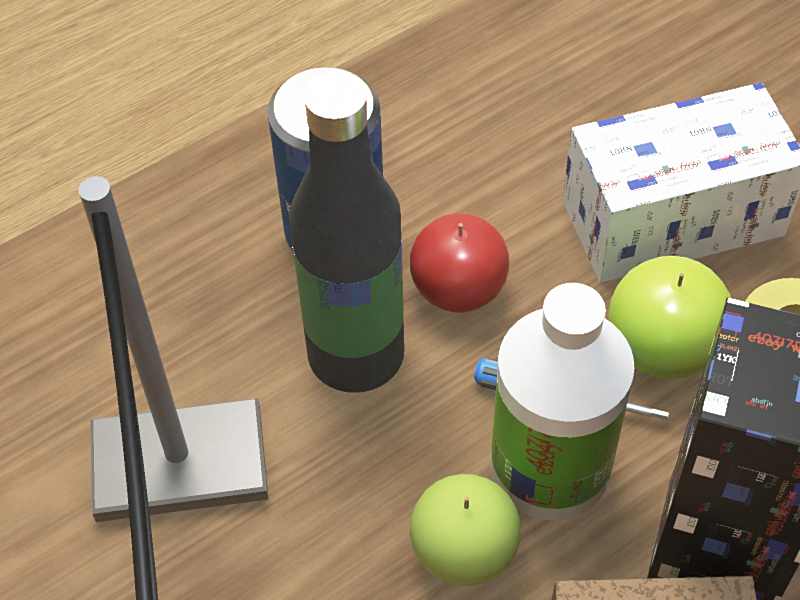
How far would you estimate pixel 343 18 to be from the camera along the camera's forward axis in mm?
2123

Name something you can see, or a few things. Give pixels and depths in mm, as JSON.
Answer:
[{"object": "bottle", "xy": [347, 244], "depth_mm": 733}]

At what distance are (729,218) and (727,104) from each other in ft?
0.234

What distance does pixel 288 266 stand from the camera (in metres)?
0.906

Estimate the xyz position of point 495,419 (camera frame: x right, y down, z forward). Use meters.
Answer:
(0.052, 0.065, 0.768)

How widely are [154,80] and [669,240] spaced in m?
1.323

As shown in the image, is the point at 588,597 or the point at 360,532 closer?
the point at 588,597

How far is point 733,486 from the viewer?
25.96 inches

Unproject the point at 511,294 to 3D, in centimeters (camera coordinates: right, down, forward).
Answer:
(7.1, -0.3, 89.1)

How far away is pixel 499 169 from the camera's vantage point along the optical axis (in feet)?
3.113

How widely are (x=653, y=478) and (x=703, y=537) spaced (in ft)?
0.357

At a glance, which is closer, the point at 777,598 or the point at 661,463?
the point at 777,598

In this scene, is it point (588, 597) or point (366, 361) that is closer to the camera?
point (588, 597)

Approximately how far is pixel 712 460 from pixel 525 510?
17.7 cm

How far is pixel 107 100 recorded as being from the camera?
2.037 metres

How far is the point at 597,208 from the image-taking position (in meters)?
0.860

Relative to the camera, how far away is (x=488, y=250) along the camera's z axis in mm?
846

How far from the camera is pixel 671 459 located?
823 mm
